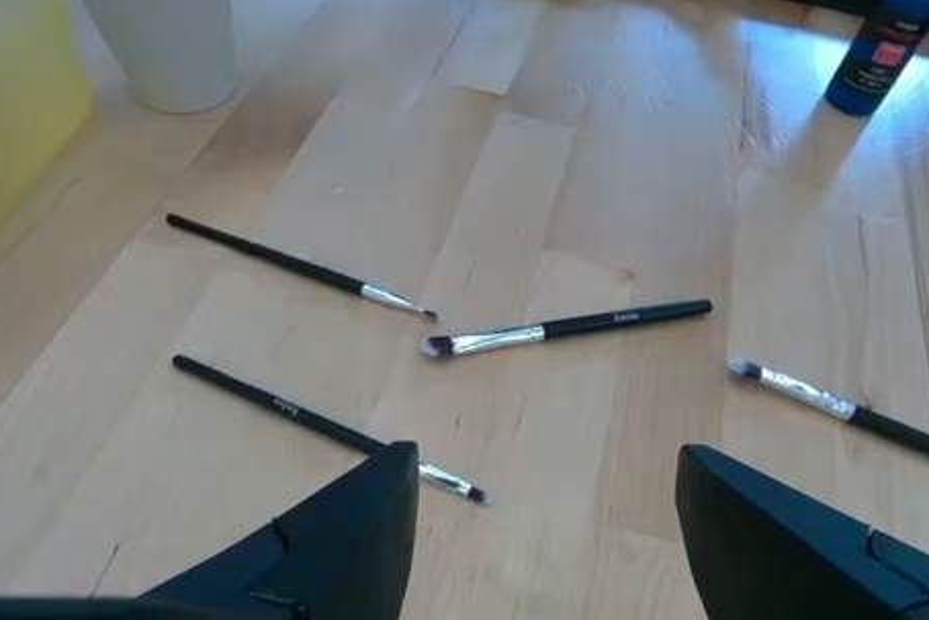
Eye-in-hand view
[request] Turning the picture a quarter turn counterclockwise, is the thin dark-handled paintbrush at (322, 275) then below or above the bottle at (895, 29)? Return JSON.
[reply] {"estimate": "below"}
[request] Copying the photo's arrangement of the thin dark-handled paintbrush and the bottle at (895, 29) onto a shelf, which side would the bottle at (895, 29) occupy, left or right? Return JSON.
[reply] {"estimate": "right"}
